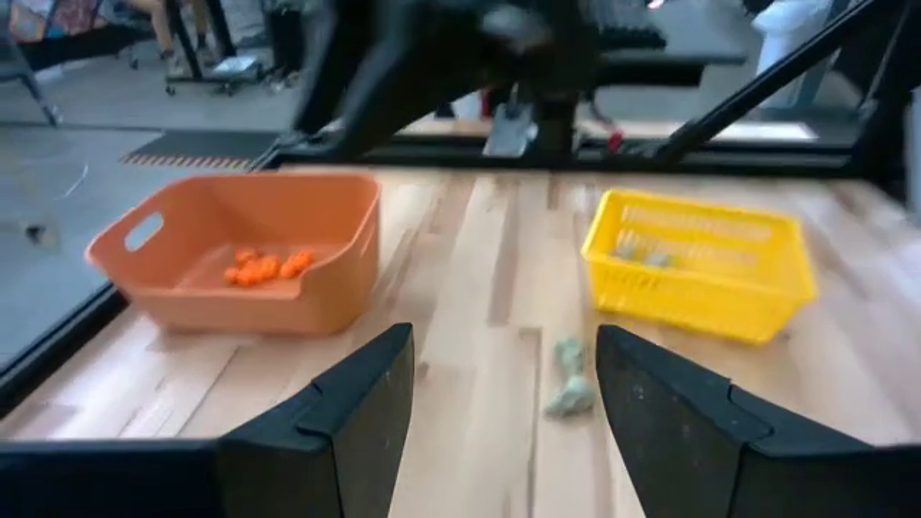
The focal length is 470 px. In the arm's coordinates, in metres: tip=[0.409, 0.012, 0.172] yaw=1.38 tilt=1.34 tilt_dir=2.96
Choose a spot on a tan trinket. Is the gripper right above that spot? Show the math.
Tan trinket: pixel (569, 380)
Spot straight below the gripper: below the image
Gap right in the image ≈ 0.052 m
Gap up in the image ≈ 0.132 m
Image right, in the arm's axes = (cos(yaw), sin(yaw)) = (cos(1.38), sin(1.38)) = (0.190, 0.982)
Image up, in the arm's axes = (-sin(yaw), cos(yaw)) = (-0.982, 0.190)
Move = gap right × image right + gap up × image up = 0.052 × (0.190, 0.982) + 0.132 × (-0.982, 0.190) = (-0.120, 0.076) m
New position = tip + move = (0.409, 0.012) + (-0.120, 0.076) = (0.289, 0.088) m
Length of the move = √((-0.120)² + 0.076²) = 0.142 m
Lined up (within 0.02 m)? 0.142 ≥ 0.02, so no
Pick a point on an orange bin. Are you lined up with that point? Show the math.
Orange bin: pixel (238, 251)
Spot straight below the gripper: below the image
Gap right in the image ≈ -0.240 m
Gap up in the image ≈ 0.306 m
Image right, in the arm's axes = (cos(yaw), sin(yaw)) = (cos(1.38), sin(1.38)) = (0.190, 0.982)
Image up, in the arm's axes = (-sin(yaw), cos(yaw)) = (-0.982, 0.190)
Move = gap right × image right + gap up × image up = -0.240 × (0.190, 0.982) + 0.306 × (-0.982, 0.190) = (-0.346, -0.178) m
New position = tip + move = (0.409, 0.012) + (-0.346, -0.178) = (0.063, -0.166) m
Length of the move = √((-0.346)² + (-0.178)²) = 0.389 m
Lined up (within 0.02 m)? 0.389 ≥ 0.02, so no
